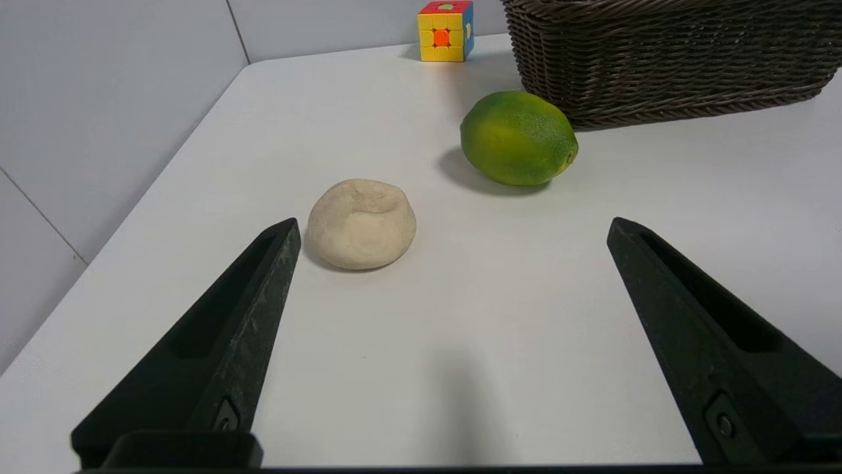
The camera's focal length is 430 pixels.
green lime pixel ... [519, 137]
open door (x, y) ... open door not visible
